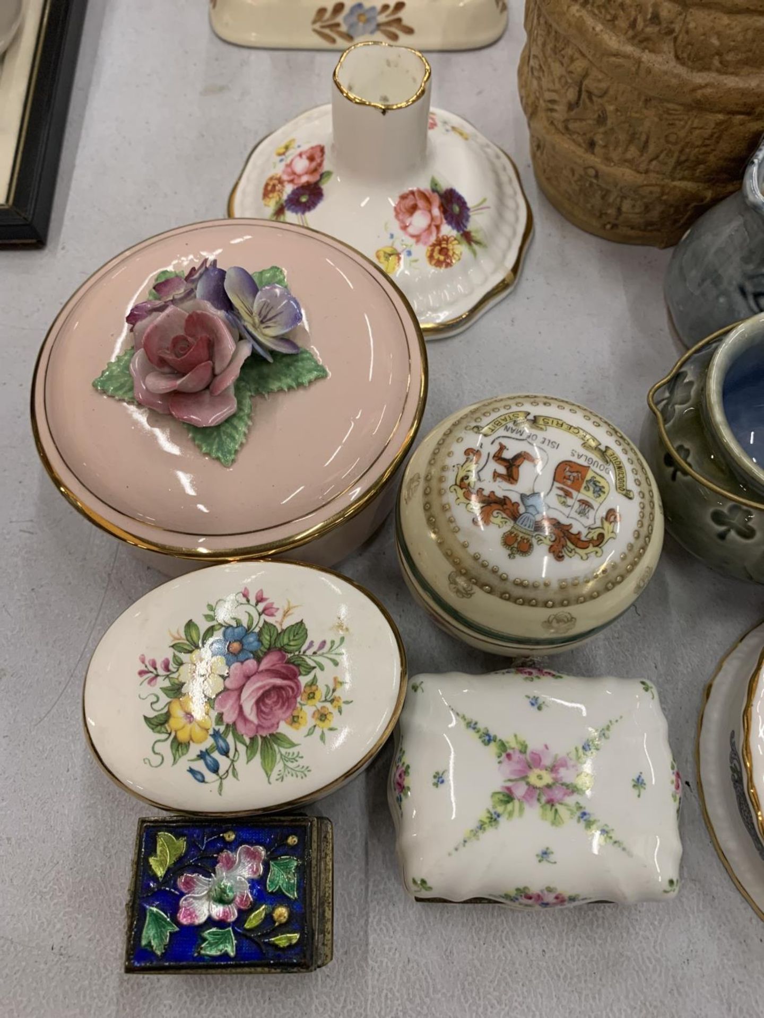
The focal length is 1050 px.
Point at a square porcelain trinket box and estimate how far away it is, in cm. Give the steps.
Location: (536, 790)
Edges: (391, 772), (678, 808)
Size in the image = sqrt((678 - 391)^2 + (808 - 772)^2) = 289 px
Real size: about 7.7 cm
Depth = focal length * real size / size in the image = 1050 * 7.7 / 289 = 28.0 cm
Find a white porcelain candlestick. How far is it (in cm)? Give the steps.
Location: (397, 186)
Edges: (304, 113), (515, 280)
Size in the image = sqrt((515 - 304)^2 + (280 - 113)^2) = 269 px
Real size: about 9.5 cm
Depth = focal length * real size / size in the image = 1050 * 9.5 / 269 = 37.1 cm
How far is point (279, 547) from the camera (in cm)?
29.5
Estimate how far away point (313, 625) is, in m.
0.282
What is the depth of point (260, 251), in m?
0.327
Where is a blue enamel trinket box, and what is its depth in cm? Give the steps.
Location: (231, 896)
Edges: (129, 906), (331, 886)
Size in the image = sqrt((331 - 129)^2 + (906 - 886)^2) = 203 px
Real size: about 5.2 cm
Depth = focal length * real size / size in the image = 1050 * 5.2 / 203 = 26.9 cm
